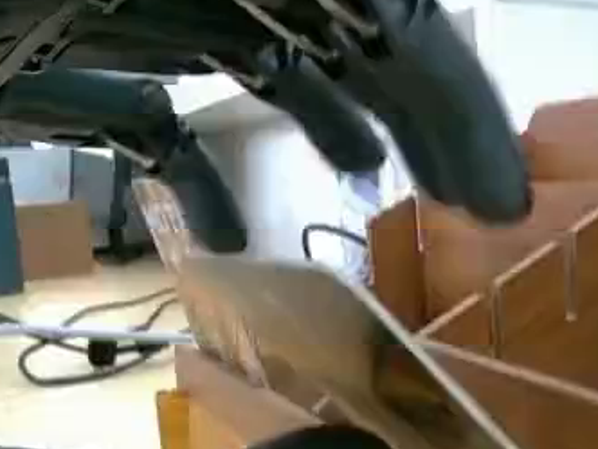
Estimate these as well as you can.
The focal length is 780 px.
<question>Estimate the distance that separates pixel (238, 168) and pixel (577, 199). Report lengths in cm.</question>
<answer>119.2 cm</answer>
<question>Is pixel (555, 293) nearer than 40 cm to the camera or not? Yes or no?</question>
<answer>Yes</answer>
<question>Estimate depth: pixel (597, 293). Report lengths in cm.</question>
<answer>17.9 cm</answer>
<question>Say the depth of pixel (238, 168). Report lengths in cm.</question>
<answer>137.8 cm</answer>
